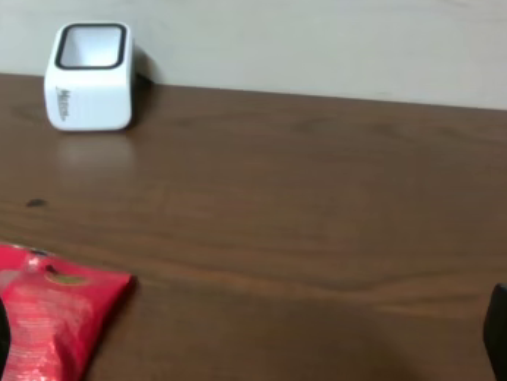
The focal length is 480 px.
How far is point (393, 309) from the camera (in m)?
0.307
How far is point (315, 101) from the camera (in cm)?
58.3
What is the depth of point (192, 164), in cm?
45.3
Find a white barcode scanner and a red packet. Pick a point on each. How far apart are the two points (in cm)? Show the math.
White barcode scanner: at (88, 76), depth: about 47.8 cm
Red packet: at (59, 293), depth: about 27.1 cm
Difference across the image: about 16.6 cm
Depth difference = 47.8 - 27.1 = 20.7 cm
Straight-line distance = sqrt(difference across the image^2 + depth difference^2) = sqrt(16.6^2 + 20.7^2) = 26.5 cm
